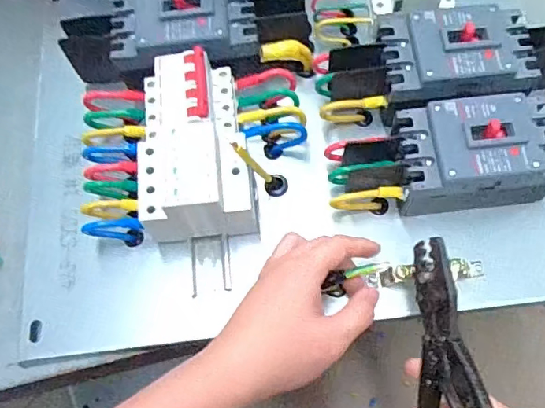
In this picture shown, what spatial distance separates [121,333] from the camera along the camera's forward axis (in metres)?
0.41

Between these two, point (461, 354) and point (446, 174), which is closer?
point (461, 354)

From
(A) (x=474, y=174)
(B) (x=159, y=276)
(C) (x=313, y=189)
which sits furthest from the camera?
(C) (x=313, y=189)

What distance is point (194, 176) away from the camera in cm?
38.8

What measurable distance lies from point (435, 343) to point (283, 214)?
188mm

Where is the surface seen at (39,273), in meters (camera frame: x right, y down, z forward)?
(-0.198, 0.062, 0.433)

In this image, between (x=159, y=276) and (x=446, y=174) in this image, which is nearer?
(x=446, y=174)

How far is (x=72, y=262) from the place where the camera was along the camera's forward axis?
0.43 metres

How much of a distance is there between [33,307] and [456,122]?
38.3 cm

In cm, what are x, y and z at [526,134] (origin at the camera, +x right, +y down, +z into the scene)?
(20.7, -5.6, 39.6)

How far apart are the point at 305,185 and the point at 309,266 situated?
0.484 ft

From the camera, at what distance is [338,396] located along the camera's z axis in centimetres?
75.2

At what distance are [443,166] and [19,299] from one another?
1.216ft

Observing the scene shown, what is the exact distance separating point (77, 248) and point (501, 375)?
72.3 cm

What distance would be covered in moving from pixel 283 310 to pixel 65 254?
0.724ft

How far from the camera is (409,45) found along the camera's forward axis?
0.45m

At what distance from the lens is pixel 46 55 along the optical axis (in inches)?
21.65

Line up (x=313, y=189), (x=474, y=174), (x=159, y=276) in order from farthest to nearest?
(x=313, y=189), (x=159, y=276), (x=474, y=174)

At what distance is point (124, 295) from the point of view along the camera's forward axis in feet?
1.38

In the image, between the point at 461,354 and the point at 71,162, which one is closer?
the point at 461,354

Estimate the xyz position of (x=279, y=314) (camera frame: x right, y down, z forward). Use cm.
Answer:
(0.5, 7.4, 32.1)

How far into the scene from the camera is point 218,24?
0.46m

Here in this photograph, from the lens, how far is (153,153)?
0.42 m
